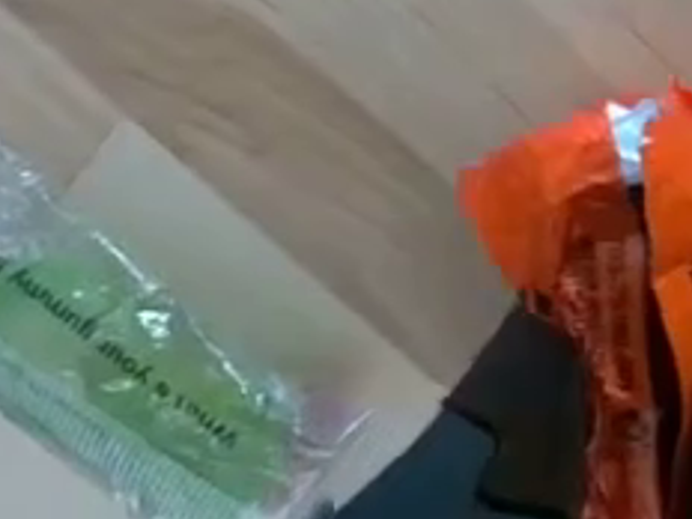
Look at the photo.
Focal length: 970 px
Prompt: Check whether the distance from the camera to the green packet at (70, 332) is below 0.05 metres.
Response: no

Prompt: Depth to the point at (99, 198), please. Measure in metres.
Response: It's about 0.123 metres away.

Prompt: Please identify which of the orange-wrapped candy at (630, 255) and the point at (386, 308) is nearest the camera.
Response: It's the orange-wrapped candy at (630, 255).

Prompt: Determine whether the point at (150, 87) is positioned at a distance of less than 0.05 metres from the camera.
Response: no

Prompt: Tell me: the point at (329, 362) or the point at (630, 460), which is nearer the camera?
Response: I'd say the point at (630, 460).

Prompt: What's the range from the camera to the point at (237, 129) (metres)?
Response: It's roughly 0.111 metres from the lens.

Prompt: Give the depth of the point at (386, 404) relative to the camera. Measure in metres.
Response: Depth: 0.124 metres.

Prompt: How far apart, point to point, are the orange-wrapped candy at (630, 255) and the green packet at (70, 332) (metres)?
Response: roughly 0.079 metres

